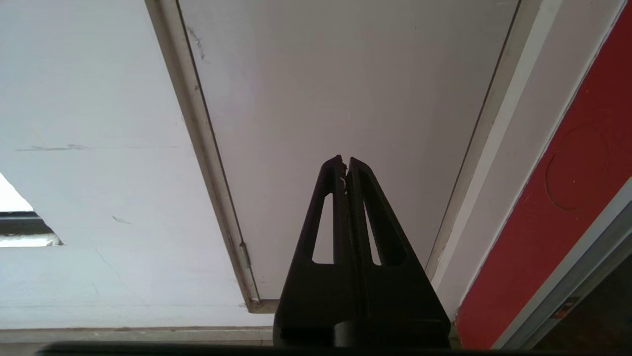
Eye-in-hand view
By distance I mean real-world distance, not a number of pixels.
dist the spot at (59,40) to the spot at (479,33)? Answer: 642 millimetres
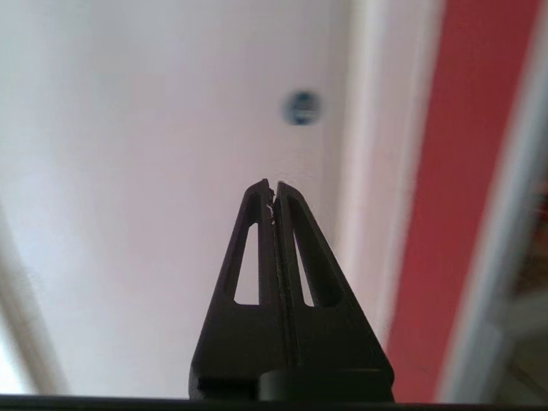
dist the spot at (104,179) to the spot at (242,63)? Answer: 257 millimetres
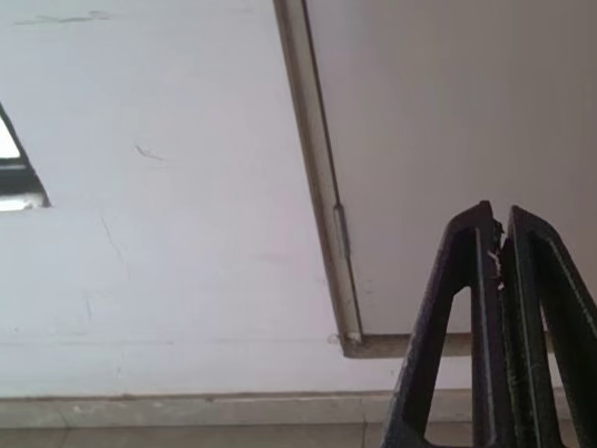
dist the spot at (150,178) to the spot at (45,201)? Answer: 182 millimetres
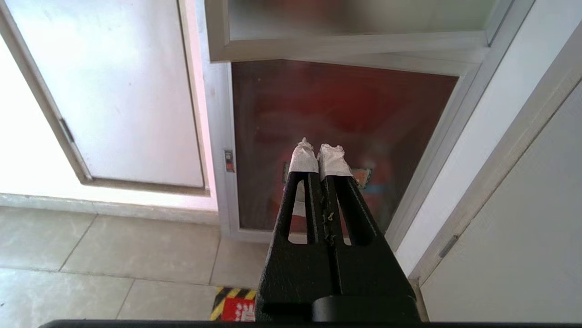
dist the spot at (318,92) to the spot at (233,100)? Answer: 220 millimetres
